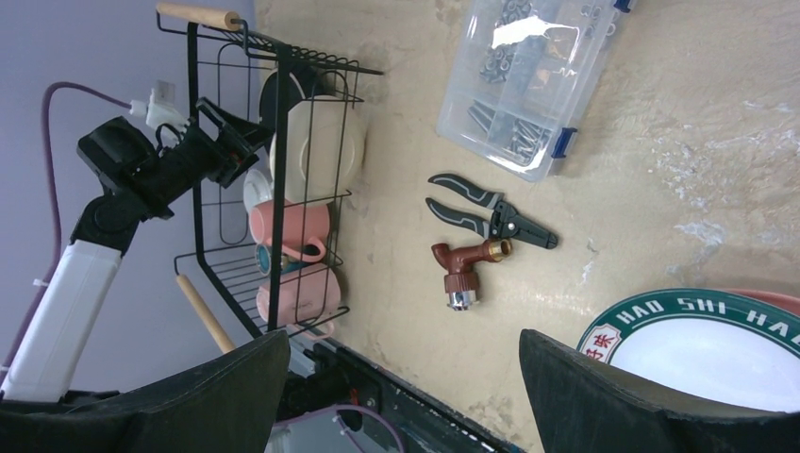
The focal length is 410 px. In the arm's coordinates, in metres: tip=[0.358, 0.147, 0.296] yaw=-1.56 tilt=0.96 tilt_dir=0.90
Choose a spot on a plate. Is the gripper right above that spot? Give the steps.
Plate: pixel (708, 350)
Where the gripper would land: (657, 230)
Gap right in the image ≈ 0.049 m
Gap up in the image ≈ -0.080 m
Image right, in the arm's axes = (cos(yaw), sin(yaw)) = (cos(-1.56), sin(-1.56)) = (0.011, -1.000)
Image up, in the arm's axes = (-sin(yaw), cos(yaw)) = (1.000, 0.011)
Move = gap right · image right + gap up · image up = 0.049 · (0.011, -1.000) + (-0.080) · (1.000, 0.011) = (-0.079, -0.050) m
Goal = tip + move = (0.358, 0.147) + (-0.079, -0.050) = (0.279, 0.097) m
Length of the move = √((-0.079)² + (-0.050)²) = 0.093 m
Lined up (within 0.02 m)? 0.093 ≥ 0.02, so no
